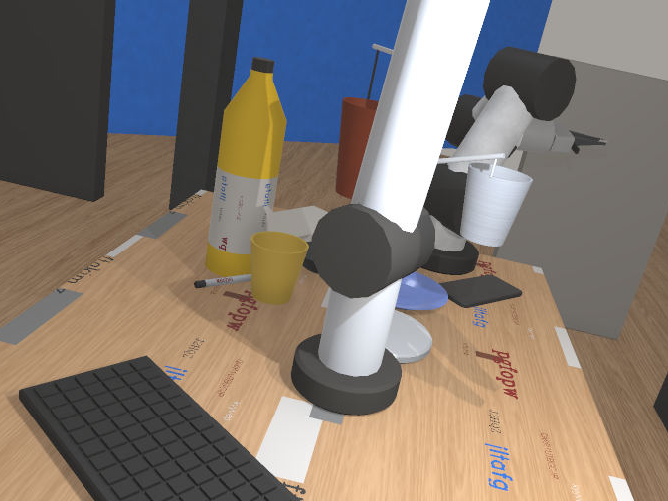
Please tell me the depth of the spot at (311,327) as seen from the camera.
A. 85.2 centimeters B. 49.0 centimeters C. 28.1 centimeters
A.
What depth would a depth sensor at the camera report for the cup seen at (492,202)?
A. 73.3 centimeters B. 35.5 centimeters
A.
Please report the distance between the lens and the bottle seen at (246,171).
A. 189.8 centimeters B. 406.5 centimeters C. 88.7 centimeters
C.
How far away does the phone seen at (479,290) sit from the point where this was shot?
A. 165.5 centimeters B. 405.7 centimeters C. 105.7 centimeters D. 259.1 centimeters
C.
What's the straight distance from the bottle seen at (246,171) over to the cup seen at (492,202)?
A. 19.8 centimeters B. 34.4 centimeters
B.
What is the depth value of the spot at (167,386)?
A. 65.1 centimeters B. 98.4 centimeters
A.
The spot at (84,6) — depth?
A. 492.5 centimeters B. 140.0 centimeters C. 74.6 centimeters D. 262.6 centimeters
D.
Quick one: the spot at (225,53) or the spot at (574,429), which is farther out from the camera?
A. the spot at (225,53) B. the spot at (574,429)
A.
